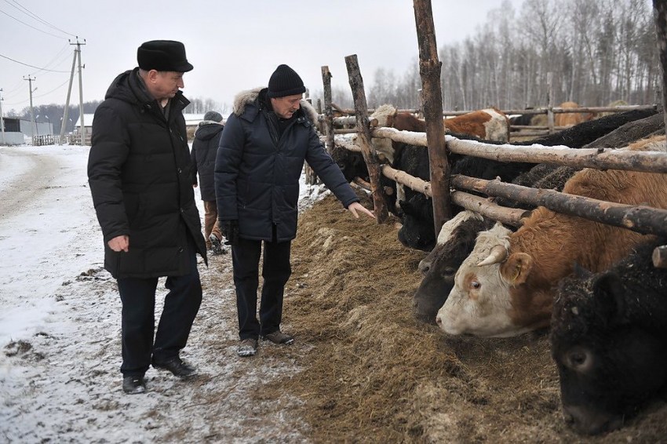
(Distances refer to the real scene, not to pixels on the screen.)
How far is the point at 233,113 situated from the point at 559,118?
24346 mm

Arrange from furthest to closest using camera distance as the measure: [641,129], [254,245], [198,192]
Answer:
[198,192]
[641,129]
[254,245]

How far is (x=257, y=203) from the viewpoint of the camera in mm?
4141

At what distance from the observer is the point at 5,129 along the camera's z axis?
2970 inches

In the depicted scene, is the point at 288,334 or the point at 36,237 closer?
the point at 288,334

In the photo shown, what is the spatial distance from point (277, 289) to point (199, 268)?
9.73 ft

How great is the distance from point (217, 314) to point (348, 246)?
7.17 ft

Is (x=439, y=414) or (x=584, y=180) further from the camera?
(x=584, y=180)

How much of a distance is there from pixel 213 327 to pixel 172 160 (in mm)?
1899

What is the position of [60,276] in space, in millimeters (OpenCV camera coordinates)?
(-3409, 680, 6562)

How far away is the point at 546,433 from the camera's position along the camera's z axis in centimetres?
261

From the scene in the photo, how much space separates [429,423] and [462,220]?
2.46 meters

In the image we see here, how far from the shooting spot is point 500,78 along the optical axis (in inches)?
2215

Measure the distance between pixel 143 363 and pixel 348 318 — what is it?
177cm

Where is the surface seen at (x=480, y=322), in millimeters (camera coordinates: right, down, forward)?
(1054, 722, 3771)

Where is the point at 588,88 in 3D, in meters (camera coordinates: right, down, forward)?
(23.05, -12.07, 47.50)

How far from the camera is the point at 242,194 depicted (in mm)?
4148

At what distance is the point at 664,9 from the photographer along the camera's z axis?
6.23 ft

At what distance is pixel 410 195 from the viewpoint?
24.3ft

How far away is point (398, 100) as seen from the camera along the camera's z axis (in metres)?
72.8

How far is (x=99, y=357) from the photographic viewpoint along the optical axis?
4.23m

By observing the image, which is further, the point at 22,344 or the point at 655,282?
the point at 22,344

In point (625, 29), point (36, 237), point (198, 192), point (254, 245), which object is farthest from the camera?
point (625, 29)
